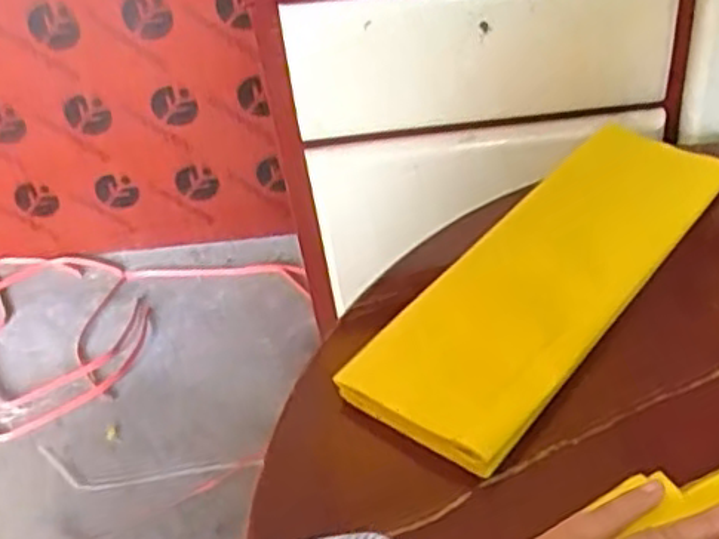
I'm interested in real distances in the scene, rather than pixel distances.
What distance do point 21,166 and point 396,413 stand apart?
1075 millimetres

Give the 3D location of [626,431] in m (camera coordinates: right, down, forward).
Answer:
(0.159, 0.097, 0.497)

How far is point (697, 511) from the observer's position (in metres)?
0.425

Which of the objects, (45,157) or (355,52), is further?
(45,157)

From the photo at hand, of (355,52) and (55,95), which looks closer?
(355,52)

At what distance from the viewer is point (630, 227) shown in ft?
1.968

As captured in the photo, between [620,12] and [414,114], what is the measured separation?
0.195 metres

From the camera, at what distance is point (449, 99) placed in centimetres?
74.9

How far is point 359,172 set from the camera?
79.4 centimetres

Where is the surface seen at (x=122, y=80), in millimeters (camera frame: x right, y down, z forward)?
(-350, -279, 1262)

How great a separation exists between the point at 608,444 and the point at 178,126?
100.2 cm

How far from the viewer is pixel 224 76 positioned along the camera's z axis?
1.263m

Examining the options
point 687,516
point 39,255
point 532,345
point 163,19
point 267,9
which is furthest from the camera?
point 39,255

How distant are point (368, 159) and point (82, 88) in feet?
2.187

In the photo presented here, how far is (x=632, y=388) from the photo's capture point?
1.712 feet

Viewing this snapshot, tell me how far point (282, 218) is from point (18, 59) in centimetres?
47.5

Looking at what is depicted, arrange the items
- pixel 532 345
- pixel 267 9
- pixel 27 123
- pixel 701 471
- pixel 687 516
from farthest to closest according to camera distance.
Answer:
pixel 27 123, pixel 267 9, pixel 532 345, pixel 701 471, pixel 687 516

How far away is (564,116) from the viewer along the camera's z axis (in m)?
0.768

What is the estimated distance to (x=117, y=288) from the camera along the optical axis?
1.398 metres

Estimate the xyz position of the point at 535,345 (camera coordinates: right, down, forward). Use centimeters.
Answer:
(11.1, 4.8, 52.4)

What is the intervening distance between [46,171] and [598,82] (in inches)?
38.08

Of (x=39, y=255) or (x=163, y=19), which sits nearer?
(x=163, y=19)

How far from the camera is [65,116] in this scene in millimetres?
1323
